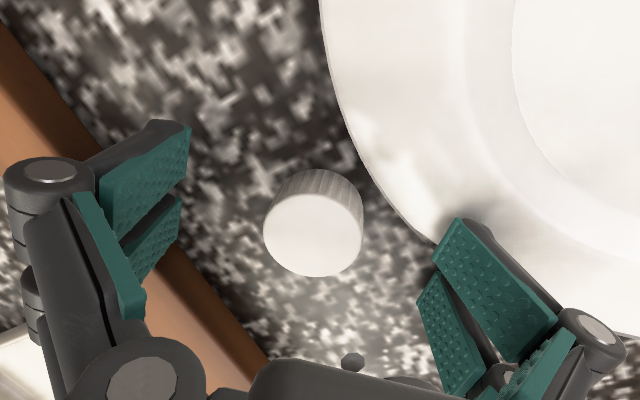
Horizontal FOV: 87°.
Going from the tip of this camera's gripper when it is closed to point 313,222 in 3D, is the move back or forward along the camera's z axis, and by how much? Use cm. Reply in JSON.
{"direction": "back", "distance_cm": 1.9}

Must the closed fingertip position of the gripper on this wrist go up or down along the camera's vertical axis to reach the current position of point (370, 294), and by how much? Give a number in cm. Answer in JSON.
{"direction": "down", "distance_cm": 3.3}

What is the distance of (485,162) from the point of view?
0.373ft

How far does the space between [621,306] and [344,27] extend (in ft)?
0.493

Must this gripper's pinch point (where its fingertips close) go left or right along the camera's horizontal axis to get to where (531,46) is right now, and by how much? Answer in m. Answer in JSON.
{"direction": "right", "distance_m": 0.061}

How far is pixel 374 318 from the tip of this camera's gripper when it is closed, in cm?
6.1

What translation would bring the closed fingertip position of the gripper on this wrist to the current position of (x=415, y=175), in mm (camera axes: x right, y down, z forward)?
(35, -20, -13)

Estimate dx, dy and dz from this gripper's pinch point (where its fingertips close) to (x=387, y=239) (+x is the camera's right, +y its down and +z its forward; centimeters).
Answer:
(2.9, 0.5, 0.7)

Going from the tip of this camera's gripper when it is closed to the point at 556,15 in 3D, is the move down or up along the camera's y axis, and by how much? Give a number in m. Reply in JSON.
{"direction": "up", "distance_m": 0.061}

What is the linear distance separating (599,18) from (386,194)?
78 millimetres

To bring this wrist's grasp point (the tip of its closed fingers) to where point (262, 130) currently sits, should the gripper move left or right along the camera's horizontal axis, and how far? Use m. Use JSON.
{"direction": "left", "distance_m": 0.021}

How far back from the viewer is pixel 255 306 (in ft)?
0.560

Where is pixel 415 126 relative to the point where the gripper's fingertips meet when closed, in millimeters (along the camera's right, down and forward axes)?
(32, -36, -25)

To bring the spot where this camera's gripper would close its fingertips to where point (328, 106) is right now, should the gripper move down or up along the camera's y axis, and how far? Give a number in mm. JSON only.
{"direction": "up", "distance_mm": 44}

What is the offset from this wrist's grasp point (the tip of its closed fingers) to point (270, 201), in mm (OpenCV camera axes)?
(-20, -11, 5)

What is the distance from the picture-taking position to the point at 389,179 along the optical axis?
12.7 cm

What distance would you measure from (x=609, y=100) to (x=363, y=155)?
0.075 meters

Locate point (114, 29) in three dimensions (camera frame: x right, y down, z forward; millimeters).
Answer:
(-71, -59, 116)

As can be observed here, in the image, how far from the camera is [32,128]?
0.379 feet

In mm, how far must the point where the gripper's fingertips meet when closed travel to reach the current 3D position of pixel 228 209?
41
